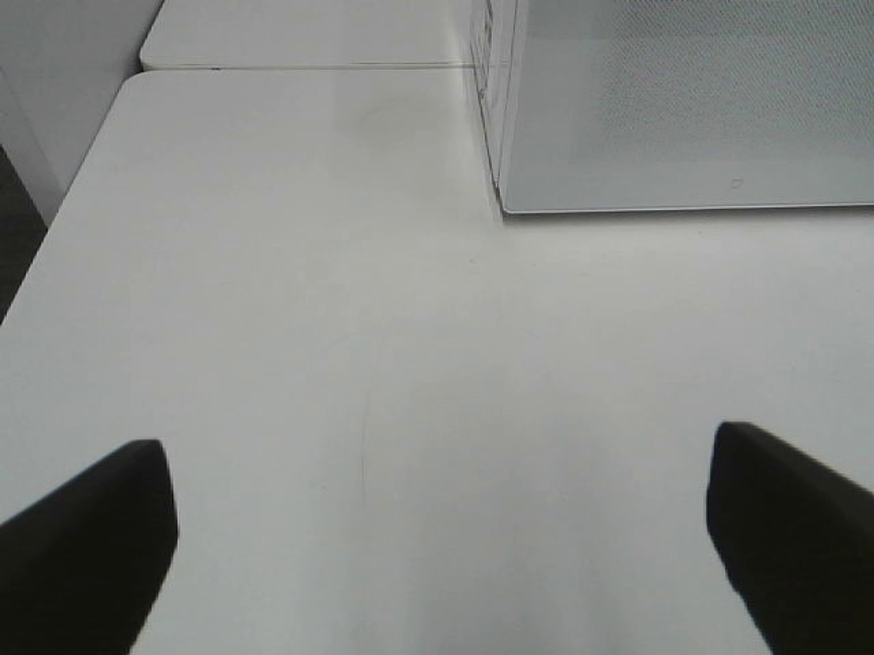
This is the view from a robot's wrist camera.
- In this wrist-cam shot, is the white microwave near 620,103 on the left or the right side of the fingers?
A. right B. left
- A
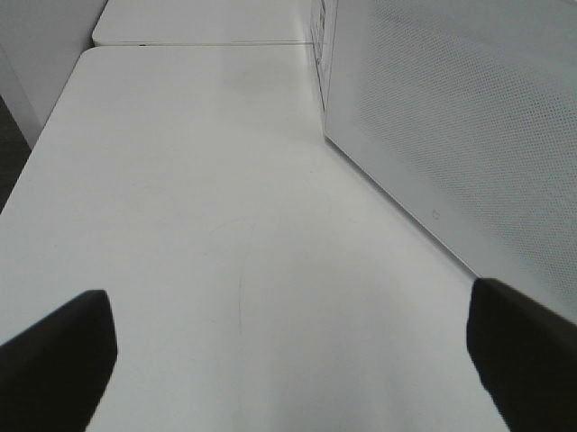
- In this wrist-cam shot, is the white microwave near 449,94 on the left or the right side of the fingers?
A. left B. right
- B
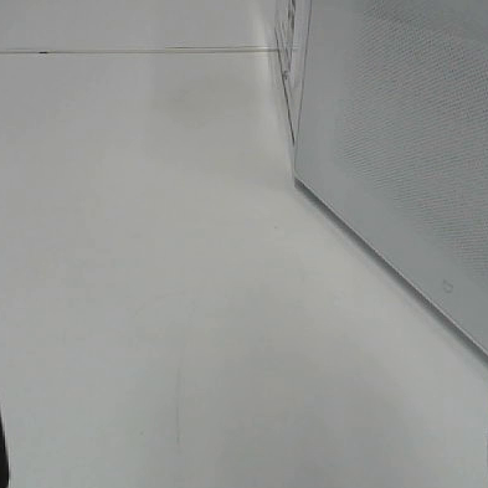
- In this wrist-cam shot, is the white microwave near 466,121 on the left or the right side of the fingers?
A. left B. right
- B
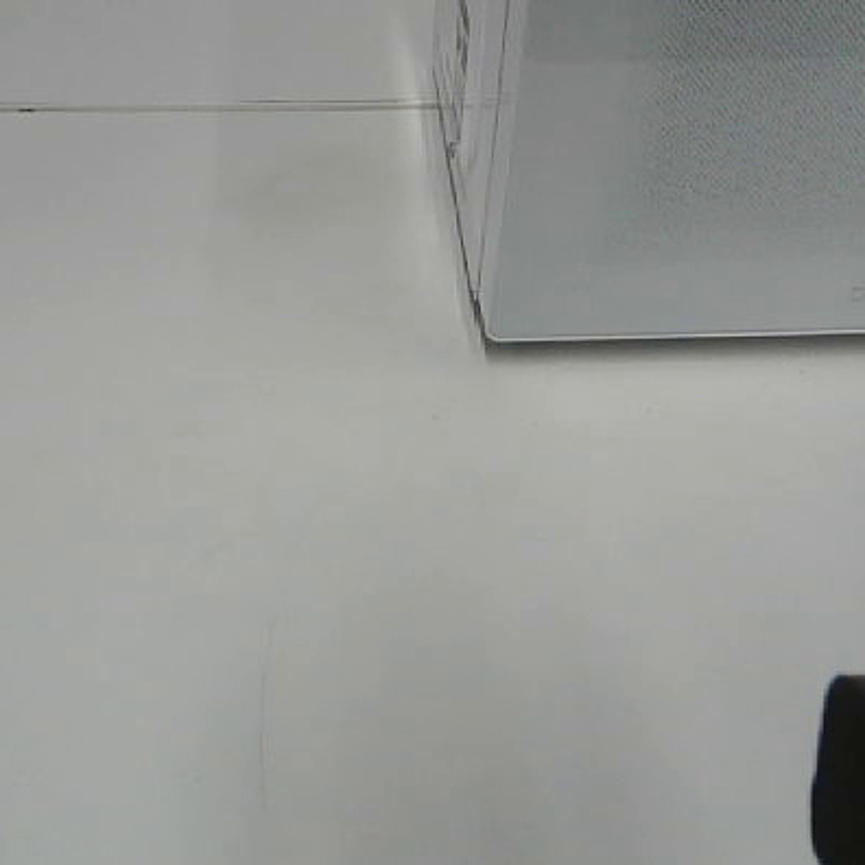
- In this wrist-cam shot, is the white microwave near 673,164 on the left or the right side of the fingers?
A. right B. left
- A
